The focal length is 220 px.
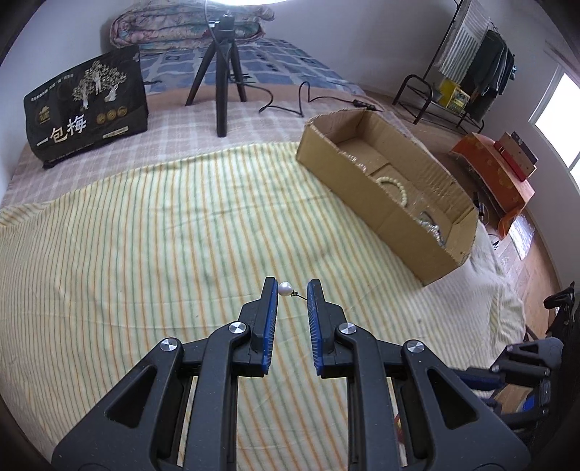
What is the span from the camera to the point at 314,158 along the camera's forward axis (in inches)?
10.76

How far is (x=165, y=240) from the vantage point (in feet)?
0.650

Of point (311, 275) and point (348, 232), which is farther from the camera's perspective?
point (348, 232)

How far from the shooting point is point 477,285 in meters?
0.259

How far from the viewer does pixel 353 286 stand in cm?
21.7

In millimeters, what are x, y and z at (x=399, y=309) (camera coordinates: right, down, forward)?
(118, 88, 213)

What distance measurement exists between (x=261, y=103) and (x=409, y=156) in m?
0.295

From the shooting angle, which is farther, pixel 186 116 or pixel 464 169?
pixel 464 169

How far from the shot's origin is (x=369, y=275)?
0.748 ft

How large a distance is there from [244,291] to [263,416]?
0.115m

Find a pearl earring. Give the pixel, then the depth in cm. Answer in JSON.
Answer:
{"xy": [285, 289], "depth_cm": 11.9}

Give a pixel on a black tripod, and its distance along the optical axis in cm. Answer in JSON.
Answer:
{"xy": [221, 80], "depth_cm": 27.3}

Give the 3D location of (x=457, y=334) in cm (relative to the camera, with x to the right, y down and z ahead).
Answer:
(21.7, 13.8, 20.7)

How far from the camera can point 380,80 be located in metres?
1.630

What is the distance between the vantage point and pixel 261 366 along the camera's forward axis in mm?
65

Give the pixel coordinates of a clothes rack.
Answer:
[468,69]

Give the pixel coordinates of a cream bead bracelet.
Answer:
(397, 190)

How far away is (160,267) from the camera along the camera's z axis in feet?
0.594

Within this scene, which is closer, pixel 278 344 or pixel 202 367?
pixel 202 367

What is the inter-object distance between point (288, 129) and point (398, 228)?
0.244 meters

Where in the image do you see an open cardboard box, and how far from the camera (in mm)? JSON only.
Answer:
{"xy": [366, 178], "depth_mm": 225}

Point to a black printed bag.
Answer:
(85,105)

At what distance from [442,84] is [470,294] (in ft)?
7.226
